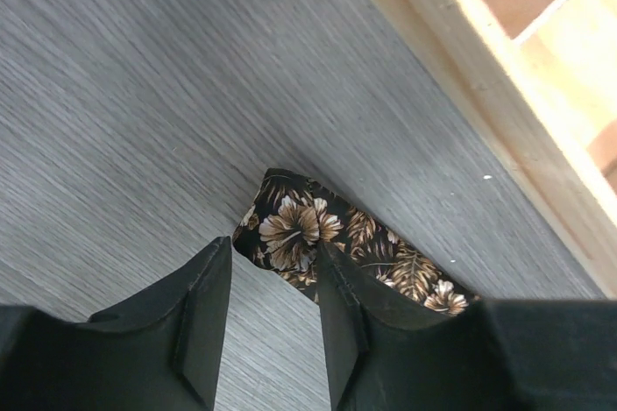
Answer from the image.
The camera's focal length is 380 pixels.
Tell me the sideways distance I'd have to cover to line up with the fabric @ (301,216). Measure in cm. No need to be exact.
right by 1 cm
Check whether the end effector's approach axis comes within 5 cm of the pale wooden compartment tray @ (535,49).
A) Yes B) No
B) No
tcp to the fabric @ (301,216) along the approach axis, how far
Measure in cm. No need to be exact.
1 cm
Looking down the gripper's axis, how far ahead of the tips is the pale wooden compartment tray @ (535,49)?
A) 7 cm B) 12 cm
A) 7 cm
